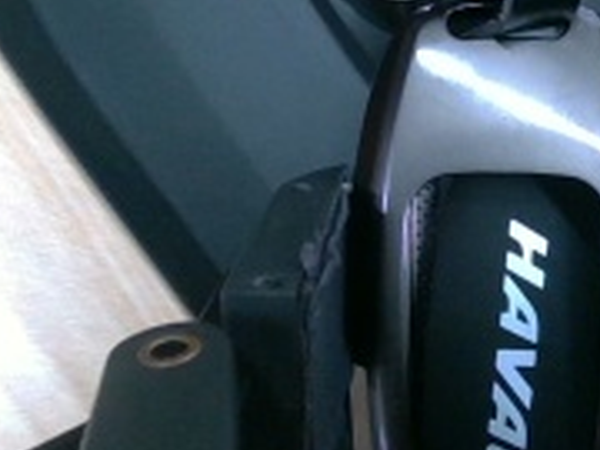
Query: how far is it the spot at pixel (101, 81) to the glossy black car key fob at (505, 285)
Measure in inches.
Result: roughly 3.8 inches
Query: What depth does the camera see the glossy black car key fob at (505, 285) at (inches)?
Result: roughly 3.4 inches
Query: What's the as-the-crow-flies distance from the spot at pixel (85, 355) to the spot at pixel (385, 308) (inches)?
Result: roughly 3.1 inches
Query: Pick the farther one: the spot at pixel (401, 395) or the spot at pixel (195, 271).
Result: the spot at pixel (195, 271)
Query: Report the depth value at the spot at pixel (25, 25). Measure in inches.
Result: roughly 6.0 inches
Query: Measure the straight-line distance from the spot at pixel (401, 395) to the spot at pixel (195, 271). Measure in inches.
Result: roughly 2.6 inches
